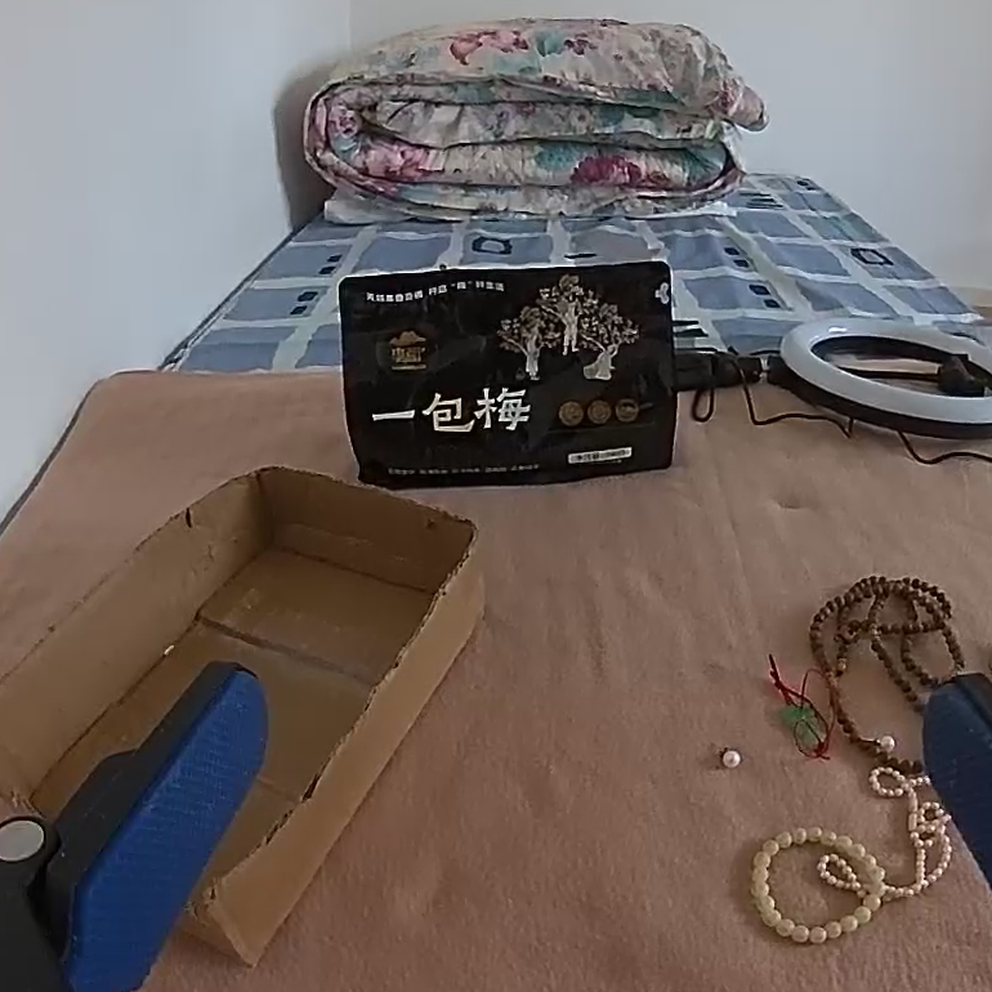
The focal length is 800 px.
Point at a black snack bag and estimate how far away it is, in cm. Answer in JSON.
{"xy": [501, 376], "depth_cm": 55.6}
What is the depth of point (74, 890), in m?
0.060
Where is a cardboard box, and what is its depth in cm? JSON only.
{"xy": [343, 591], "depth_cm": 45.4}
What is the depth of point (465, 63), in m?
1.112
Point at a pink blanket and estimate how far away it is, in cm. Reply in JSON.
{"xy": [530, 957], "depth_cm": 27.4}
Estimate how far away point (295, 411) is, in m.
0.650
